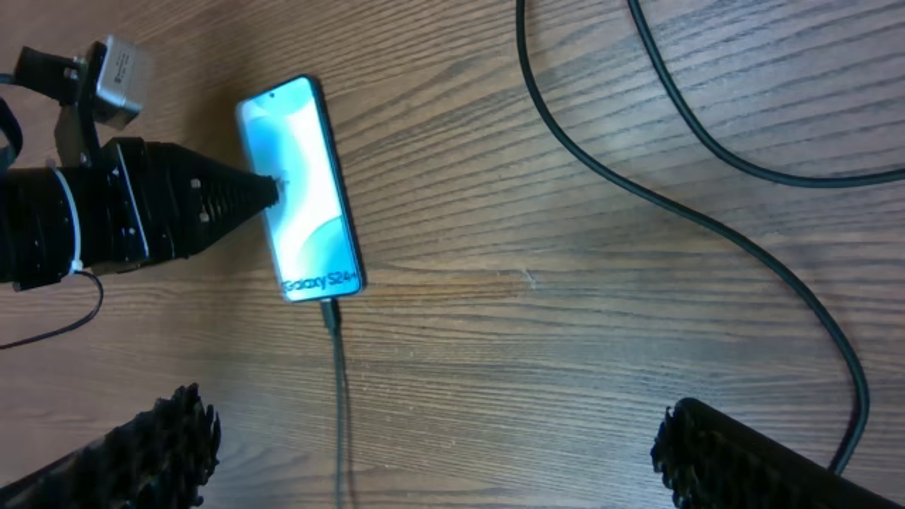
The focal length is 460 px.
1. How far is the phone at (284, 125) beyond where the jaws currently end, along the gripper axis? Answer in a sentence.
The forward offset of the phone from the gripper's fingertips along the gripper's axis is 269 mm.
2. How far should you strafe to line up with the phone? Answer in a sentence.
The arm's lateral step to align the jaws with the phone is 121 mm to the left.
